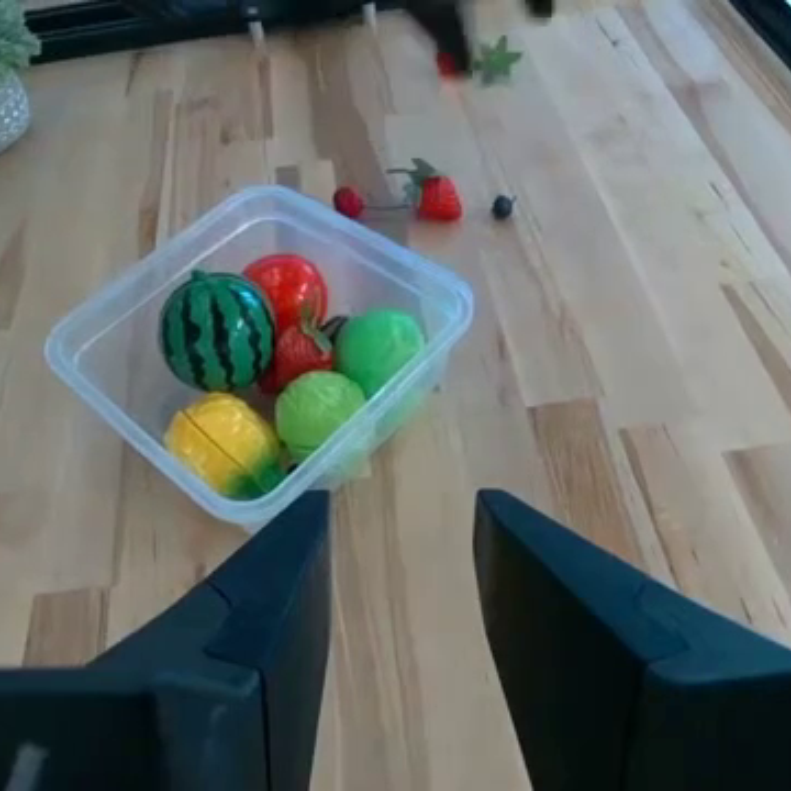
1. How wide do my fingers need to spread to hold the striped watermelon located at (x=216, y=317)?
57 millimetres
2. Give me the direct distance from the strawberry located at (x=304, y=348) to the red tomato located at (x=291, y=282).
42 millimetres
